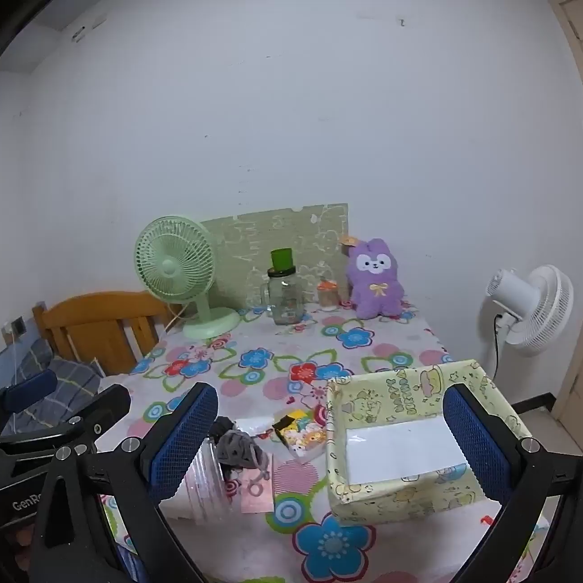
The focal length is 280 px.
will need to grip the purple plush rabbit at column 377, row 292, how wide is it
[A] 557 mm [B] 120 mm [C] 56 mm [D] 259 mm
[B] 120 mm
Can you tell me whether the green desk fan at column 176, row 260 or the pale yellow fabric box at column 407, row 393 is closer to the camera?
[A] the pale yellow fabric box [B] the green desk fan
[A] the pale yellow fabric box
